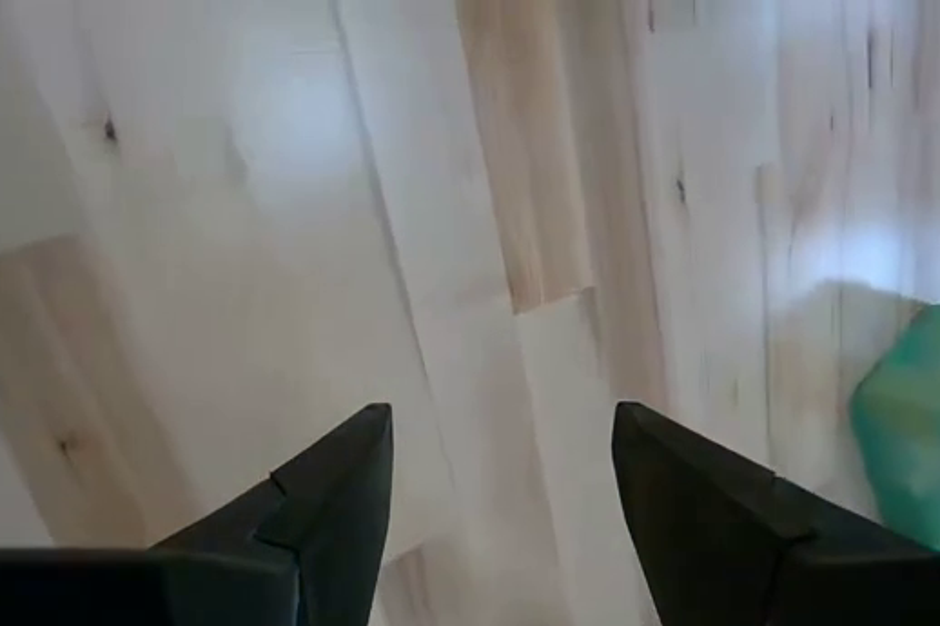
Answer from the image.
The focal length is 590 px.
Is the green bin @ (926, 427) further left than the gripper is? No.
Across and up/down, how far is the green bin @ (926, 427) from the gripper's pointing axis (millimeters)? 271 mm right, then 117 mm down.
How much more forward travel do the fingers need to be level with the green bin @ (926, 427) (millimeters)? 204 mm.
